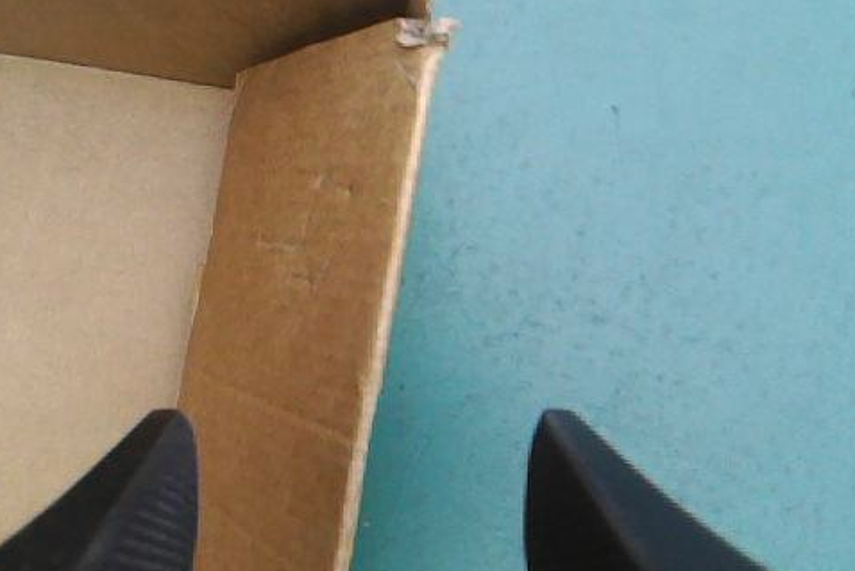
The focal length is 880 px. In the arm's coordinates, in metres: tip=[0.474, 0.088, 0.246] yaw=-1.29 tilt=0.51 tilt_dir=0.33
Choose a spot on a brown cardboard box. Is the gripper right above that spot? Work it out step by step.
Brown cardboard box: at (11, 267)
Spot straight below the gripper: (362, 417)
Offset right in the picture ≈ -0.111 m
Offset up in the picture ≈ 0.045 m
Picture right, in the arm's axes = (cos(yaw), sin(yaw)) = (cos(-1.29), sin(-1.29)) = (0.277, -0.961)
Picture up, in the arm's axes = (-sin(yaw), cos(yaw)) = (0.961, 0.277)
Move = offset right · picture right + offset up · picture up = -0.111 · (0.277, -0.961) + 0.045 · (0.961, 0.277) = (0.012, 0.119) m
Target = tip + move = (0.474, 0.088) + (0.012, 0.119) = (0.486, 0.207) m
Length of the move = √(0.012² + 0.119²) = 0.120 m
Lined up (within 0.02 m)? 0.120 ≥ 0.02, so no
